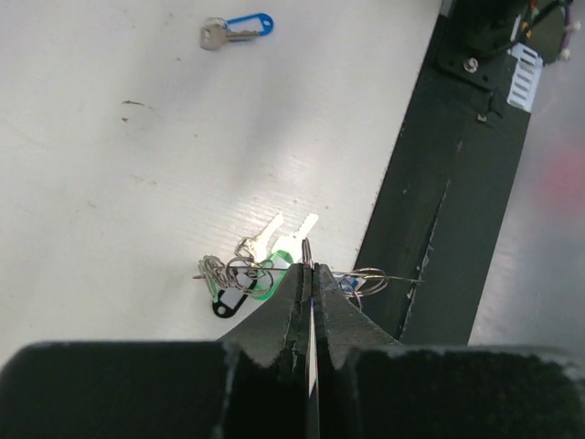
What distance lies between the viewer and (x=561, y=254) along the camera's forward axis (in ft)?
1.262

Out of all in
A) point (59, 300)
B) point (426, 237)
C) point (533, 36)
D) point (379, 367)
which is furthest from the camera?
point (533, 36)

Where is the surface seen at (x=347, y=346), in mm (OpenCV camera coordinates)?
(10, 24, 74)

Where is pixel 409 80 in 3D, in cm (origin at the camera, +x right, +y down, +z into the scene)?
(11.6, -13.8, 38.8)

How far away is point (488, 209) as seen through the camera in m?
0.381

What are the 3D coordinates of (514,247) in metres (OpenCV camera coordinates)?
(0.221, 0.028, 0.380)

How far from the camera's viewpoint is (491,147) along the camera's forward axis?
0.390m

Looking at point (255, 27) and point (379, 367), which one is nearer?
point (379, 367)

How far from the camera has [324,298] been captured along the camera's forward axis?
4.06 inches

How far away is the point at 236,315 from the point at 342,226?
0.122m

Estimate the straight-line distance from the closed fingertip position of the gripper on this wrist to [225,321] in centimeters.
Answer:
21.1

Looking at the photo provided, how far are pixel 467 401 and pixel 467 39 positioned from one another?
0.444 meters

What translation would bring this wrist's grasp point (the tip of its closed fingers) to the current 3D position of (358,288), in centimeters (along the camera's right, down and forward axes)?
(5.2, 4.3, 20.7)

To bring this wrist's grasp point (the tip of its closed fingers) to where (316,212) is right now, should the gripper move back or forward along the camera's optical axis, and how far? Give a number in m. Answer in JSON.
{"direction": "forward", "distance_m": 0.212}

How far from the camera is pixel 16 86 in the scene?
1.131 feet

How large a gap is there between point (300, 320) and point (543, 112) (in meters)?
0.430

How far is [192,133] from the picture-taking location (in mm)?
357

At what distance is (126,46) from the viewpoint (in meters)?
0.361

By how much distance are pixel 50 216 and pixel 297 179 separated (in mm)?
207

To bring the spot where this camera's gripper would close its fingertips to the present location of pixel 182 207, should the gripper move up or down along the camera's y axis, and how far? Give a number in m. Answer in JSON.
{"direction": "up", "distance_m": 0.030}

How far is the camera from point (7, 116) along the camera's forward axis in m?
0.341

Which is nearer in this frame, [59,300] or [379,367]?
[379,367]

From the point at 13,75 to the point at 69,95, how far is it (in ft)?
0.155

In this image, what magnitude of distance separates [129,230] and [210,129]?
111 mm

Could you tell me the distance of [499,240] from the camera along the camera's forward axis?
379 mm

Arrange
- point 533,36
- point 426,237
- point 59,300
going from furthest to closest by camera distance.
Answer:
point 533,36
point 426,237
point 59,300

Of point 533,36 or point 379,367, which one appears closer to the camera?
point 379,367
